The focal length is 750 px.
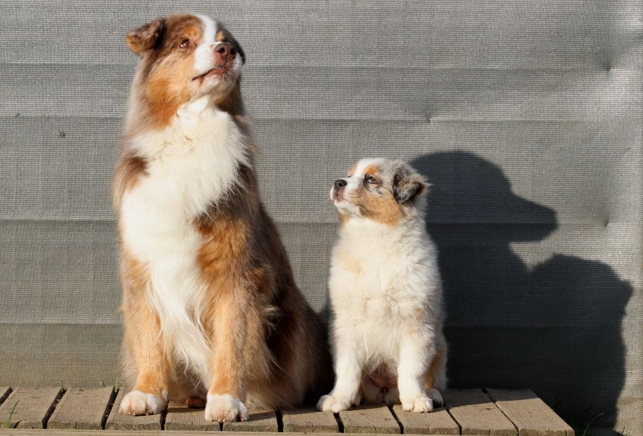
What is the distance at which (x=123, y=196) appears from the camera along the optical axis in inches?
131

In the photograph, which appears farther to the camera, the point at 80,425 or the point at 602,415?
the point at 602,415

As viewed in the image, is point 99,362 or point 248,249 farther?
point 99,362

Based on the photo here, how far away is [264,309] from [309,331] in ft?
1.55

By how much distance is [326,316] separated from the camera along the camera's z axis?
4164 millimetres

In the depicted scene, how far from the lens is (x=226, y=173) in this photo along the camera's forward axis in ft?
10.7

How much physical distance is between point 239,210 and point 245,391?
80cm

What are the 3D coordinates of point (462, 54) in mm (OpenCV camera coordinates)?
(817, -945, 4332)

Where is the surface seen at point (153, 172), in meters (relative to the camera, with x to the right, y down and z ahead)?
(-0.73, -0.20, 3.27)

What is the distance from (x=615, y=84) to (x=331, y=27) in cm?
167

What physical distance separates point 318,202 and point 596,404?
204 centimetres

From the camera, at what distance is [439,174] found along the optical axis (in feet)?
14.3

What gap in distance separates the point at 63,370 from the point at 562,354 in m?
2.92

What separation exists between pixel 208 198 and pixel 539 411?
1.91 meters

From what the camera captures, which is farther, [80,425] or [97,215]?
[97,215]

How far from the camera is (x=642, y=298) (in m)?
4.32

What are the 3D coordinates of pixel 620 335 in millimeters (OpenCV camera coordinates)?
(1751, 685, 4371)

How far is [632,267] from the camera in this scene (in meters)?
4.32

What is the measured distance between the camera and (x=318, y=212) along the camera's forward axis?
14.2 ft

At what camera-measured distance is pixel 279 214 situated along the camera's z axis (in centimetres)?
434

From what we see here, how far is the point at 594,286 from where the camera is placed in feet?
14.3
